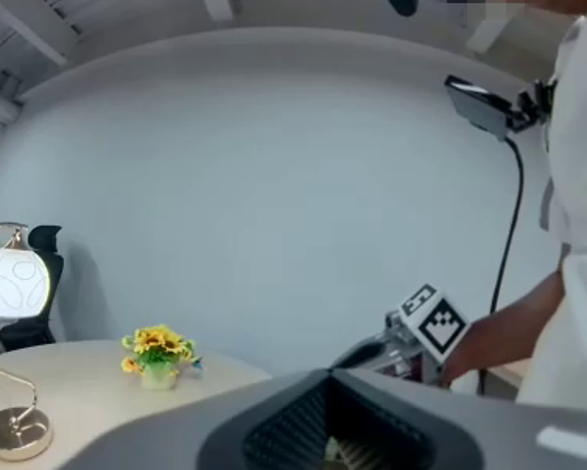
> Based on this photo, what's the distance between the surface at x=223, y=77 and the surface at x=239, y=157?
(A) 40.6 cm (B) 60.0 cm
B
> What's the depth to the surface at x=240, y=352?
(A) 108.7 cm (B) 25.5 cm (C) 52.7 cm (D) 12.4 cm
A
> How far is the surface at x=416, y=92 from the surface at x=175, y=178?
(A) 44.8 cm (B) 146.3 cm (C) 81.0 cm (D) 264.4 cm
B
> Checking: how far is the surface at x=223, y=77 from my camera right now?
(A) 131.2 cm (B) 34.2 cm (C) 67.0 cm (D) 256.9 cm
A
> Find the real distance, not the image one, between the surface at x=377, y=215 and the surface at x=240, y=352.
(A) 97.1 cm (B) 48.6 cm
A
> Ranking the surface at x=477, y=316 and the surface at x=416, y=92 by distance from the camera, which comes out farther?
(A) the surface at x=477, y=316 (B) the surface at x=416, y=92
B
